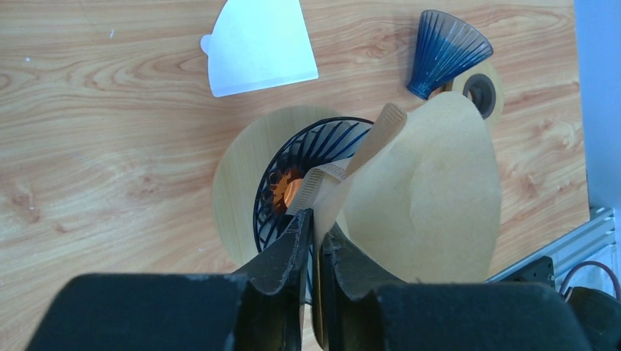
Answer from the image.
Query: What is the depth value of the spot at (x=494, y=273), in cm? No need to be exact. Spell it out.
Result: forty-nine centimetres
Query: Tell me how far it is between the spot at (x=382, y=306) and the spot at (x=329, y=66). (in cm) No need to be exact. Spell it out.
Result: thirty-five centimetres
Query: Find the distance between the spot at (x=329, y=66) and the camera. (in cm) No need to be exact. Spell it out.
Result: thirty-five centimetres
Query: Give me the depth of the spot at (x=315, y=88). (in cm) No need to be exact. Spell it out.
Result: thirty-five centimetres
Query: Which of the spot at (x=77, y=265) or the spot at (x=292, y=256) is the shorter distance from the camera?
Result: the spot at (x=292, y=256)
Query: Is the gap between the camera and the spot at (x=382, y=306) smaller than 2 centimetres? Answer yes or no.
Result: no
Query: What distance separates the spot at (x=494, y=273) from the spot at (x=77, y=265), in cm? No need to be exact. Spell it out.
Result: fifty-four centimetres
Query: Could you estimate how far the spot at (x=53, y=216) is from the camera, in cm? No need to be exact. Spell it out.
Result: twenty-six centimetres
